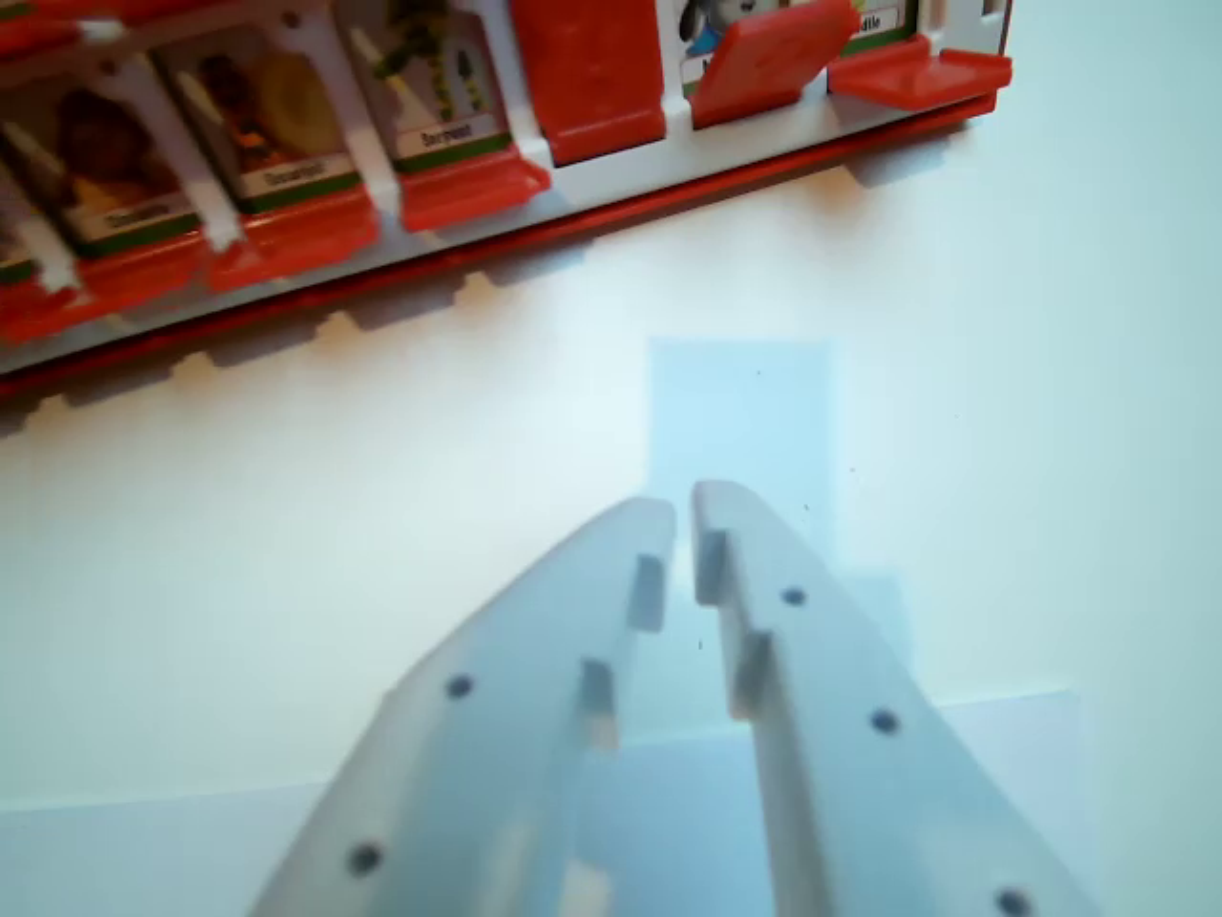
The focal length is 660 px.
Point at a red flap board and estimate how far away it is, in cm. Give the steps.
Location: (770, 52)
Edge pixels: (701, 80), (849, 37)
Apparent span = √((849 − 701)² + (80 − 37)²) = 154 px
Actual span ≈ 2.8 cm
Distance from the camera = focal length × actual span ÷ apparent span = 660 × 2.8 ÷ 154 = 12.0 cm
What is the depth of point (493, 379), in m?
0.155
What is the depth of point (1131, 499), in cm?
16.2
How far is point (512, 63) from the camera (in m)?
0.129
